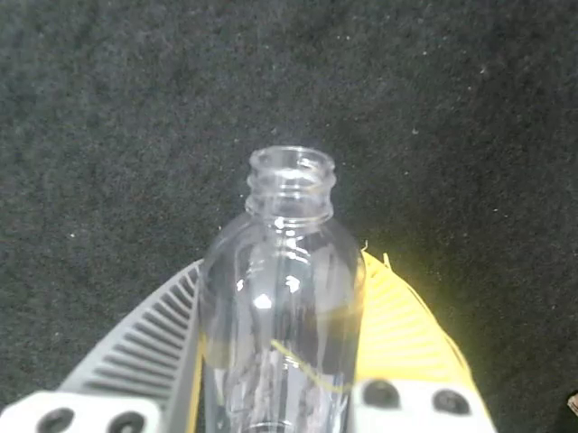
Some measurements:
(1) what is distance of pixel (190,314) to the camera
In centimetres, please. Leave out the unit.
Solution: 10.3
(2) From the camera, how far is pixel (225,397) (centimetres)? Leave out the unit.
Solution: 10.5
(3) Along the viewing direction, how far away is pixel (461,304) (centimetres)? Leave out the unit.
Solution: 14.9
